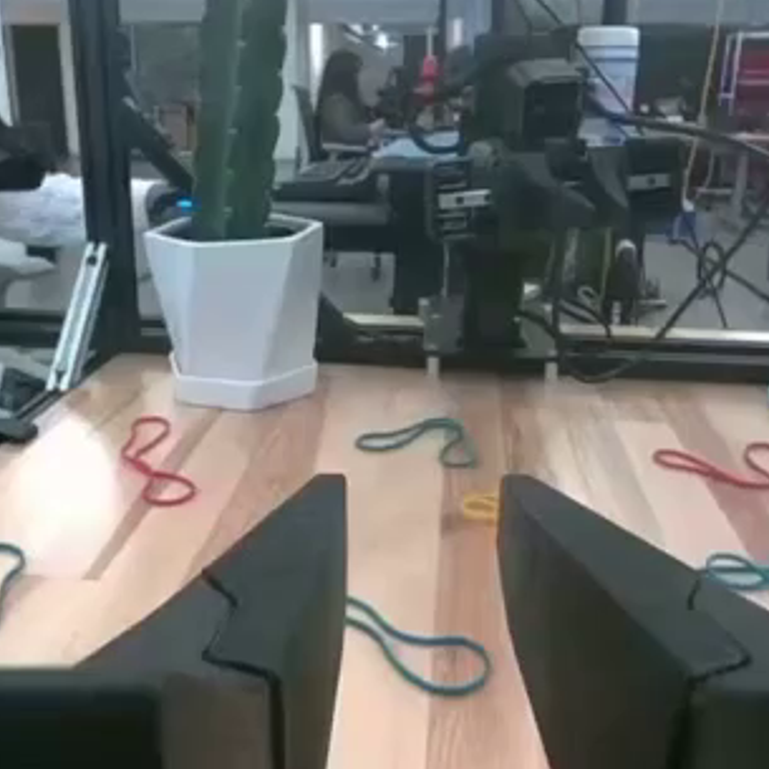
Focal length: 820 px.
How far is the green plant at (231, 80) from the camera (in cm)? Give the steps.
Actual span: about 6.2 cm
Opposite edges: (200, 79), (280, 83)
Apparent span = sqrt((280 - 200)^2 + (83 - 79)^2) = 80 px
Distance from the camera = focal length * actual span / apparent span = 820 * 6.2 / 80 = 63.5 cm
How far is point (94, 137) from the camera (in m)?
0.727
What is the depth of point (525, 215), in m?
0.548
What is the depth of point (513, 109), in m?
0.609
